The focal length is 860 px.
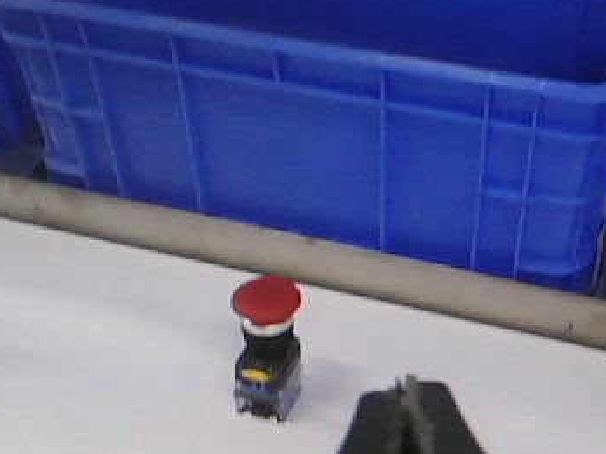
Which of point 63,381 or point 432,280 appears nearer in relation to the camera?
point 63,381

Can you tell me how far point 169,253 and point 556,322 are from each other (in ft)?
0.945

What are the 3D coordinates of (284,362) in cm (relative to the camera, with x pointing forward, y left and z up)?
(48.9, 1.0, -7.7)

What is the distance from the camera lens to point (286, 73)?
0.530 m

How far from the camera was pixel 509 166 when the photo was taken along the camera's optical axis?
509mm

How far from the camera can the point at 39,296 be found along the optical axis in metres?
0.611

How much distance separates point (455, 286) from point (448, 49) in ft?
1.038

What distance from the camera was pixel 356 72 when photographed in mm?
508

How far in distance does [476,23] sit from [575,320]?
34.3 centimetres

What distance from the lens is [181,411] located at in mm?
511

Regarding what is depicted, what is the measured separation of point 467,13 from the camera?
0.779 metres

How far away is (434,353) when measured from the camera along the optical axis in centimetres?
54.7

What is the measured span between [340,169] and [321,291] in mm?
95

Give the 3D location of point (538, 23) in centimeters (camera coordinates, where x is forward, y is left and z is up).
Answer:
(75.9, -21.3, 18.5)

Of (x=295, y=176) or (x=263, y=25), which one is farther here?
(x=263, y=25)

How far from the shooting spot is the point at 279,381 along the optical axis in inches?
19.15

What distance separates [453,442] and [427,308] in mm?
502

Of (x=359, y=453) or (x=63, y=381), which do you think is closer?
(x=359, y=453)

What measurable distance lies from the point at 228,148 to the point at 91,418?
7.68 inches

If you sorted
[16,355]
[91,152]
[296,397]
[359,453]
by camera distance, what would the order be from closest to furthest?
[359,453], [296,397], [16,355], [91,152]

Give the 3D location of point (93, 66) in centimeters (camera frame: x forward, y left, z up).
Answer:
(58.8, 13.8, 10.7)

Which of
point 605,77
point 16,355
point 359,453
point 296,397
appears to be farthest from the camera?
point 605,77

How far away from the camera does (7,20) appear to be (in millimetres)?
590
